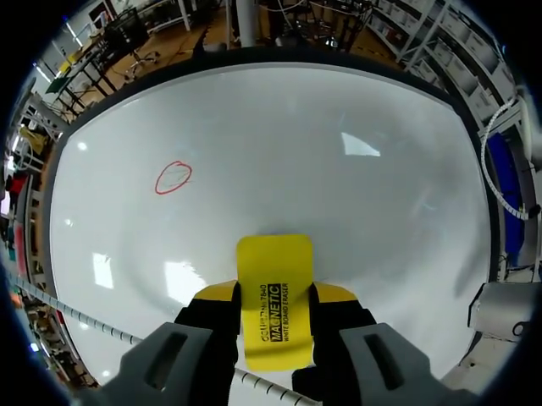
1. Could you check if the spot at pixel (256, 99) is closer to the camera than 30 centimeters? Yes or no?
Yes.
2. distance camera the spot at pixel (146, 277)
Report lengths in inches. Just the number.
5.1
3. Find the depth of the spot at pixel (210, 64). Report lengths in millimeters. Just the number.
178
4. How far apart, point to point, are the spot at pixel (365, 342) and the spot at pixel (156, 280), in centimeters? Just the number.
16.8
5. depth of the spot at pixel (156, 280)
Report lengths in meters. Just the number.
0.129
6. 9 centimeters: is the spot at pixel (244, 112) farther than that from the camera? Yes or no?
Yes.
